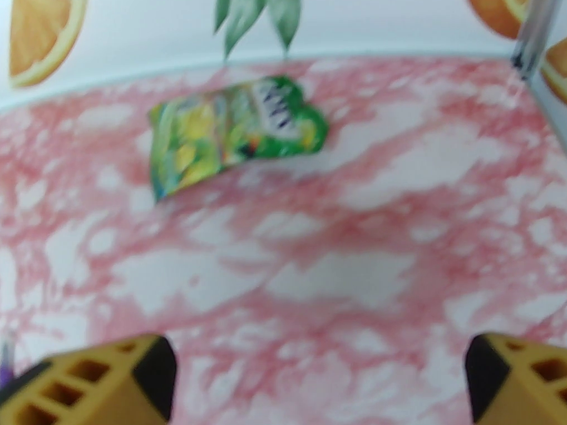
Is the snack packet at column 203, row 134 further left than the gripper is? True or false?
true
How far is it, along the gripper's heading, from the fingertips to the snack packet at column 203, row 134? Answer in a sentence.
Ignoring sideways offset, the snack packet at column 203, row 134 is ahead of the fingertips along the tool axis by 0.247 metres.
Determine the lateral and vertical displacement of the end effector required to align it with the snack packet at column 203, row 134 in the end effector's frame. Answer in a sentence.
The in-plane displacement from the gripper axis to the snack packet at column 203, row 134 amounts to 0.107 metres to the left and 0.026 metres down.
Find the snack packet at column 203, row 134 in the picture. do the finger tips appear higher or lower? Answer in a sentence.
In the picture, the finger tips appear lower than the snack packet at column 203, row 134.
